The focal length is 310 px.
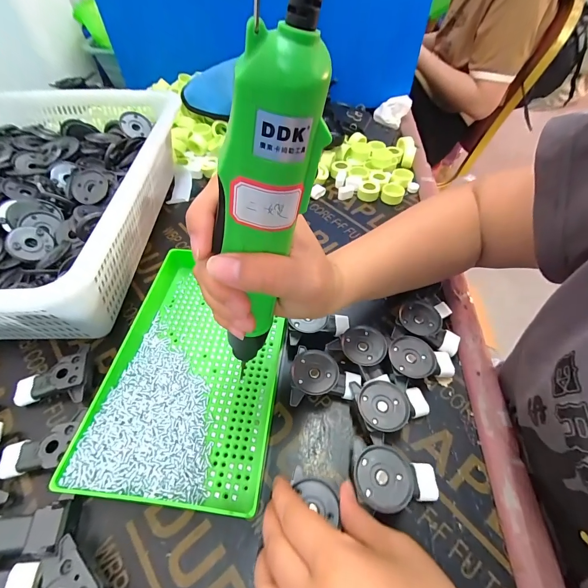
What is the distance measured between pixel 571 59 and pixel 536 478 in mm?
1362

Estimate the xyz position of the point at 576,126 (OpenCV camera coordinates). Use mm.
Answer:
(185, -110, 206)

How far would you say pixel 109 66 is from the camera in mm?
699

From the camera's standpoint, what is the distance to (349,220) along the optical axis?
462mm

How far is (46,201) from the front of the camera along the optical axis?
0.369 meters

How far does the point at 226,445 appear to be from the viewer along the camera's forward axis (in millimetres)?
262

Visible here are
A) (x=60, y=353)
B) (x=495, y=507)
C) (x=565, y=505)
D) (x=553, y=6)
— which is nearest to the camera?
(x=565, y=505)

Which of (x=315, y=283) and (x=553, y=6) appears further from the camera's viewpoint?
(x=553, y=6)

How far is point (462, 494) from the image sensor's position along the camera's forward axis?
251 mm

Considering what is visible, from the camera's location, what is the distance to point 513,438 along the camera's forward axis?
26.9cm

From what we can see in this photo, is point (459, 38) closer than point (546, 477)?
No

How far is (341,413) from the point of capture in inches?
11.37

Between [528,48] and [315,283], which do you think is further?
[528,48]

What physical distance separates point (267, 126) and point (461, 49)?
110.6cm

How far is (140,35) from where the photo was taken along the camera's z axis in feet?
1.905

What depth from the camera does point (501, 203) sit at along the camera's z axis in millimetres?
285

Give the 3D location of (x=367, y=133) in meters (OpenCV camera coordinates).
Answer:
(0.137, -0.301, 0.588)

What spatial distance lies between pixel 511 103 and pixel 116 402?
1.187 metres

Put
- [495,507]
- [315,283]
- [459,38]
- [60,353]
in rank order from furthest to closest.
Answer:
1. [459,38]
2. [60,353]
3. [495,507]
4. [315,283]

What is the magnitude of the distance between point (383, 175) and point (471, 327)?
29.4 cm

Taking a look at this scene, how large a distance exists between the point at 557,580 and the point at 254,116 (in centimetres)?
33.7

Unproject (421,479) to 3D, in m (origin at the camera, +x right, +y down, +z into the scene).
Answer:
(0.101, 0.147, 0.248)
